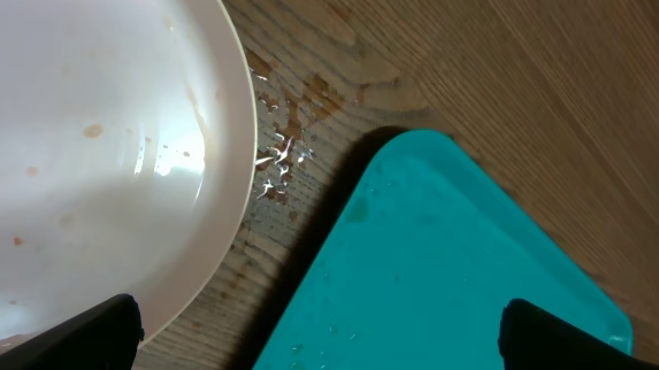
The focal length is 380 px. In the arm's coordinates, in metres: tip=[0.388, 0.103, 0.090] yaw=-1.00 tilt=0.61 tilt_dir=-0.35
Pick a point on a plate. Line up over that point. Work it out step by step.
Plate: pixel (66, 147)
Going straight down, the gripper lands at: (235, 246)
Gap right in the picture ≈ -0.060 m
Gap up in the picture ≈ 0.041 m
Picture right, in the arm's axes = (cos(yaw), sin(yaw)) = (cos(-1.00), sin(-1.00)) = (0.540, -0.841)
Picture up, in the arm's axes = (-sin(yaw), cos(yaw)) = (0.841, 0.540)
Move = gap right · picture right + gap up · picture up = -0.060 · (0.540, -0.841) + 0.041 · (0.841, 0.540) = (0.002, 0.073) m
Goal = tip + move = (0.388, 0.103) + (0.002, 0.073) = (0.390, 0.176) m
Distance to move = √(0.002² + 0.073²) = 0.073 m
Lined up before moving (within 0.02 m)? 0.073 ≥ 0.02, so no
